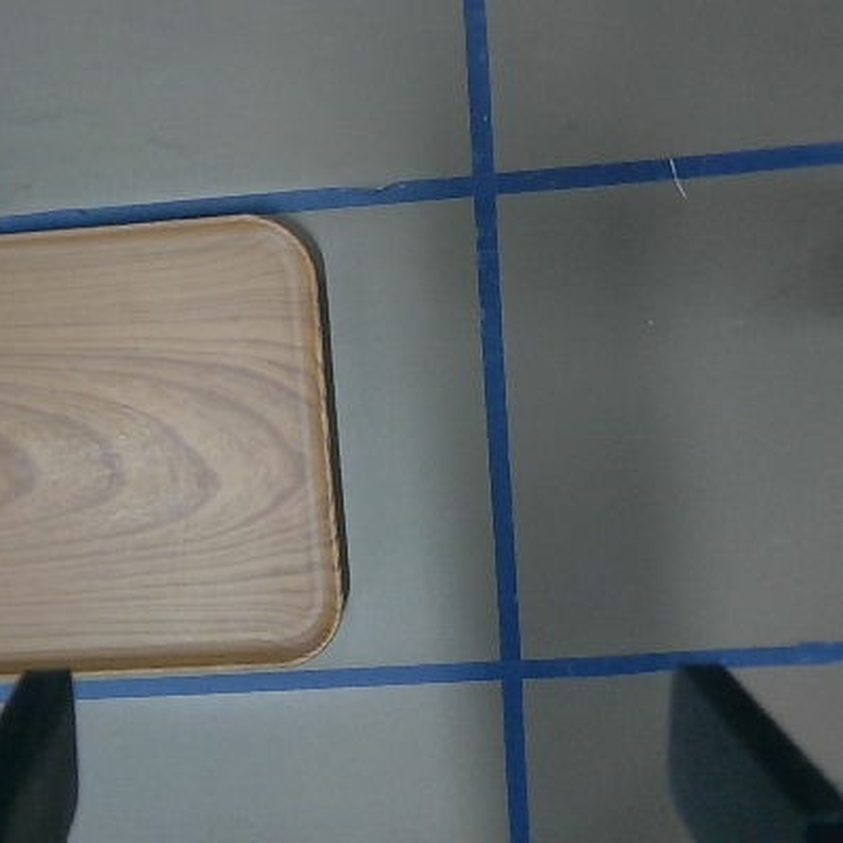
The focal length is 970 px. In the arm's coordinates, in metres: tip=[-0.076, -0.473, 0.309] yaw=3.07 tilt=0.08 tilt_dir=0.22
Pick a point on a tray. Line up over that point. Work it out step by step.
Tray: at (11, 454)
Where the gripper would land: (368, 374)
Error right in the picture ≈ -0.178 m
Error up in the picture ≈ -0.042 m
Picture right, in the arm's axes = (cos(yaw), sin(yaw)) = (cos(3.07), sin(3.07)) = (-0.997, 0.072)
Picture up, in the arm's axes = (-sin(yaw), cos(yaw)) = (-0.072, -0.997)
Move = error right * picture right + error up * picture up = -0.178 * (-0.997, 0.072) + (-0.042) * (-0.072, -0.997) = (0.180, 0.029) m
Goal = tip + move = (-0.076, -0.473) + (0.180, 0.029) = (0.104, -0.444) m
Length of the move = sqrt(0.180^2 + 0.029^2) = 0.182 m
Already lined up (within 0.02 m)? 0.182 >= 0.02, so no
